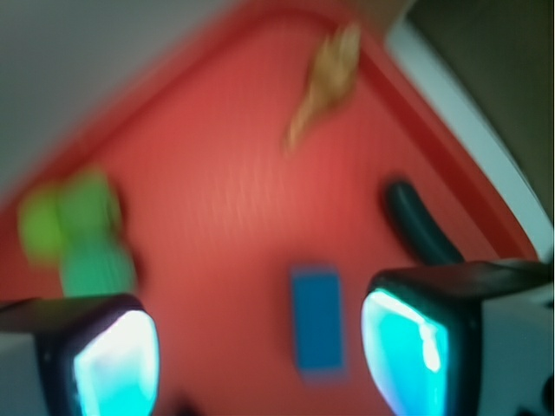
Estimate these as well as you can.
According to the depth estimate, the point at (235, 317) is 0.188 metres from the camera.
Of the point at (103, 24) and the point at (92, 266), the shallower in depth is the point at (92, 266).
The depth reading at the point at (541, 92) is 0.152 metres.
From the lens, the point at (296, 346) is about 0.180 metres away.
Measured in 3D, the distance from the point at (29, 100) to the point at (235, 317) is 0.213 metres.
